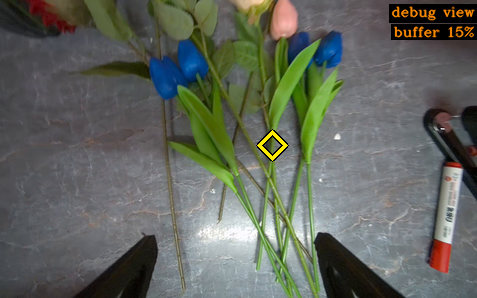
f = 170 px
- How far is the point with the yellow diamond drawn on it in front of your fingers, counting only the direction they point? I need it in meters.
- 0.138 meters from the fingertips.
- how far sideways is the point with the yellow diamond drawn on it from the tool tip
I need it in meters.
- I'd say 0.047 meters right.
